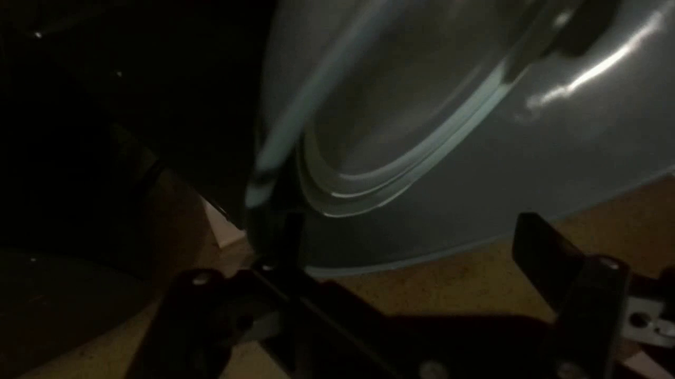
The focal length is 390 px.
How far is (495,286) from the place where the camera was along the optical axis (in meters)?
0.44

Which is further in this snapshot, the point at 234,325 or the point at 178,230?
the point at 178,230

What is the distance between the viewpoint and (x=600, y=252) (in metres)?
0.47

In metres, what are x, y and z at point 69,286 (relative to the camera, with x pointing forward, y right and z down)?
(0.304, -0.212, 0.075)

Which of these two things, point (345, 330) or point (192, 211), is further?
point (192, 211)

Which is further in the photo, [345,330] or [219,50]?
[219,50]

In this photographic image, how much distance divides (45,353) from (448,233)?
423mm

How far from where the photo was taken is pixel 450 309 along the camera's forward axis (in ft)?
1.44

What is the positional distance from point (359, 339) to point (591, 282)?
67mm

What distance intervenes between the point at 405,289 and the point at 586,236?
0.24 meters

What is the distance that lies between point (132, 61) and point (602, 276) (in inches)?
7.89

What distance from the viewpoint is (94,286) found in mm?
324

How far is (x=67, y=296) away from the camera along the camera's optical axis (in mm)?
316

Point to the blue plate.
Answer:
(390,132)

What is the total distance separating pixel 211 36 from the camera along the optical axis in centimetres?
18.7

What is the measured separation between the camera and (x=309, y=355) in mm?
99

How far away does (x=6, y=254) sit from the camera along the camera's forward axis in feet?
0.79

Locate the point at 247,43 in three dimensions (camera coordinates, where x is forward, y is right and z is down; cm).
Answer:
(20.2, -4.8, -7.7)
